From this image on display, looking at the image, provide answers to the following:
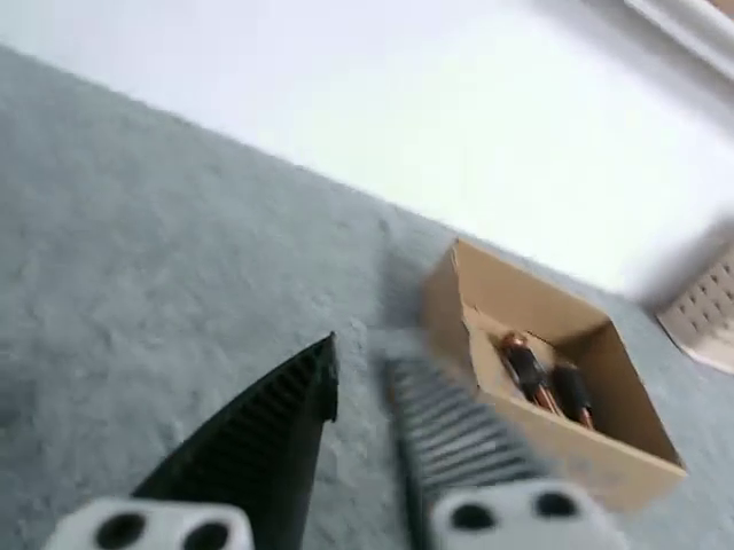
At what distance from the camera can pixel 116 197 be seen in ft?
1.075

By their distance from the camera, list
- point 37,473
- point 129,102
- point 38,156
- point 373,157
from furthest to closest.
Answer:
point 373,157 → point 129,102 → point 38,156 → point 37,473

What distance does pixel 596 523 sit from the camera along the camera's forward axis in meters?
0.071

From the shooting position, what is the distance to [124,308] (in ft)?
0.879

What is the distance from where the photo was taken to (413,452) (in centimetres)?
9.0

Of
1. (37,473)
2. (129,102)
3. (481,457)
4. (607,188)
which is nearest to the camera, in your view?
(481,457)

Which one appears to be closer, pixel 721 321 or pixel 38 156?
pixel 38 156

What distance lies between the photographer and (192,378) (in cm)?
25.6

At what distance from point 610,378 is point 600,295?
9.24 inches

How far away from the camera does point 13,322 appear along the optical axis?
23.3 cm

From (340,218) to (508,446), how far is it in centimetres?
36.6

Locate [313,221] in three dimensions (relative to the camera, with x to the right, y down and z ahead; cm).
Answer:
(-4.3, -4.4, 42.1)

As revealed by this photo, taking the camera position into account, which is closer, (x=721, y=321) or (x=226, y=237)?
(x=226, y=237)

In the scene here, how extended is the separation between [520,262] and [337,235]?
0.244 meters

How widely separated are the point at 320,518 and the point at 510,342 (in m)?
0.225

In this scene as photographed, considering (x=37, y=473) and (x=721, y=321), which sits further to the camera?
(x=721, y=321)

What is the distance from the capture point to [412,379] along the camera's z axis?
0.111 metres

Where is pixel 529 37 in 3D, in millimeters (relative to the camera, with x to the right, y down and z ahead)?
(138, -201, 439)

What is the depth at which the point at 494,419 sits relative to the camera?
0.316ft

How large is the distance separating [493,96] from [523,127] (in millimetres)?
46

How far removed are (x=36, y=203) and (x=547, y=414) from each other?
310 millimetres

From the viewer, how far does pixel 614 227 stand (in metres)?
0.574

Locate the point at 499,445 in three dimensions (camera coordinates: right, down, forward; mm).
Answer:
(23, 30, 90)
